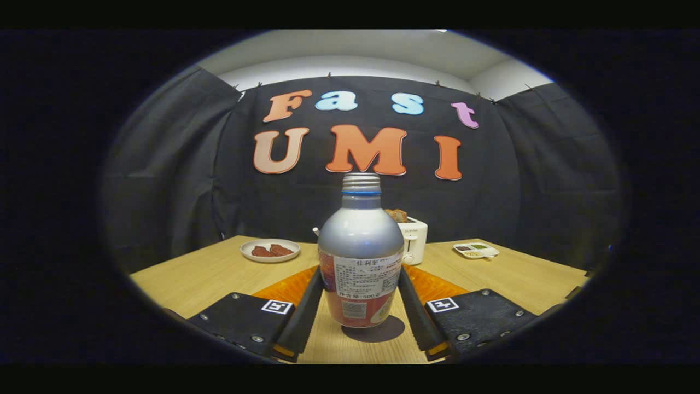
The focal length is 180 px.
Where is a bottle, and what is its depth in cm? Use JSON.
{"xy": [360, 257], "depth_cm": 10.5}
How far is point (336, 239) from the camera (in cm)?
11.1
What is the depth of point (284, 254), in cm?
52.8
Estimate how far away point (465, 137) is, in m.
0.756
